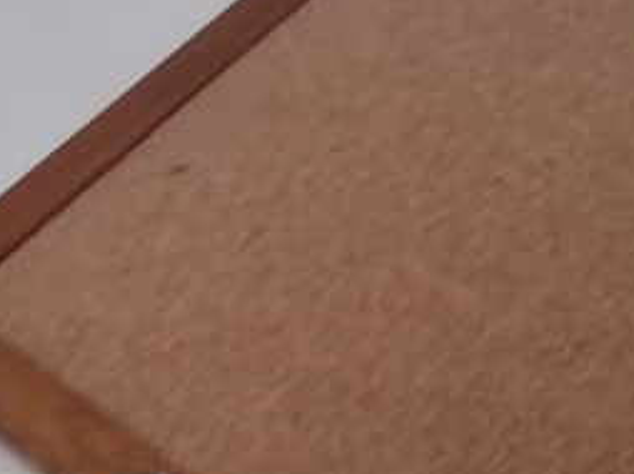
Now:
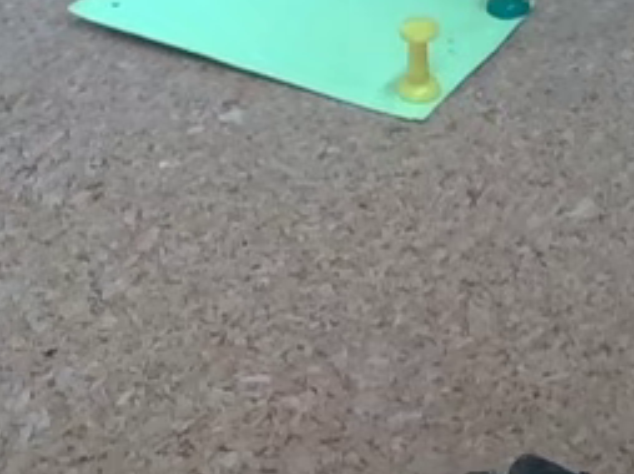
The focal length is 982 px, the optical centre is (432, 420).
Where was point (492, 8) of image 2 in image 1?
out of view
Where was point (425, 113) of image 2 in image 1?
out of view
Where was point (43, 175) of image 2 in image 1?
[547, 6]
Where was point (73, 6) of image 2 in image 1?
out of view
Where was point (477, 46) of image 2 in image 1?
out of view
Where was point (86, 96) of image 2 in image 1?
out of view
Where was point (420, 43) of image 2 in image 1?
out of view
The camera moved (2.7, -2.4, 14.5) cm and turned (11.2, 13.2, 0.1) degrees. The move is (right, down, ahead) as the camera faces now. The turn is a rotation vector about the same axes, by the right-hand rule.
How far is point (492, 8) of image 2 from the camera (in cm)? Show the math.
Same point in image 1: out of view, so can't triangulate
Estimated depth ≈ 19.3 cm
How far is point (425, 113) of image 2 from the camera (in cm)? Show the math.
Same point in image 1: out of view, so can't triangulate
Estimated depth ≈ 16.8 cm
